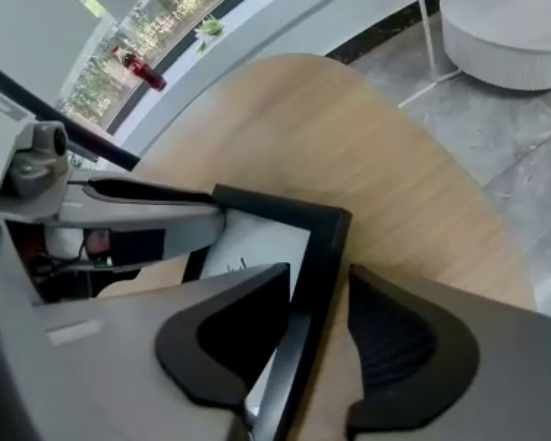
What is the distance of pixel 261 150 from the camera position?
183 millimetres

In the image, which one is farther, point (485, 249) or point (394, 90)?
point (394, 90)

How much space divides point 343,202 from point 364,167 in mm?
25

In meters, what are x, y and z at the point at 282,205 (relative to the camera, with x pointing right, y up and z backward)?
(0.004, 0.009, -0.139)

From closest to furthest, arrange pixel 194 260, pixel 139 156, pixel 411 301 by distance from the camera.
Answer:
pixel 411 301 → pixel 194 260 → pixel 139 156

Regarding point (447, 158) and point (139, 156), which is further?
point (139, 156)

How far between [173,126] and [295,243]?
1.023ft

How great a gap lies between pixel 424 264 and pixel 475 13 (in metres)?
0.682

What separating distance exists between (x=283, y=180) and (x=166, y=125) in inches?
35.27

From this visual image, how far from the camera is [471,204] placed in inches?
3.23

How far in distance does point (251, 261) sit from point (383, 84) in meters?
0.766

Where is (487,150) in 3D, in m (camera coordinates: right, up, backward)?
(0.532, 0.149, -0.383)

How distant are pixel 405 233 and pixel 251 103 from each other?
0.194 metres

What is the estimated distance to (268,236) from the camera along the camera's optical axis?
0.146m

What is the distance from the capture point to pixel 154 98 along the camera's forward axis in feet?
2.575

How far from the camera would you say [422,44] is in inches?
20.45

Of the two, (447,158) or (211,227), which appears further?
(211,227)

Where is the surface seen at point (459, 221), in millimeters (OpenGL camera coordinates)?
(86, -5, -85)

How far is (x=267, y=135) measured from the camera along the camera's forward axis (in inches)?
7.21

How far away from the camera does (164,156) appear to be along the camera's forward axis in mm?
317

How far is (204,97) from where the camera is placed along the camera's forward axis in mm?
292

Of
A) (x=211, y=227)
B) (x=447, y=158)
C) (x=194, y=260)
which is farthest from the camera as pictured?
(x=194, y=260)

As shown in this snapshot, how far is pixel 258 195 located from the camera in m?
0.152
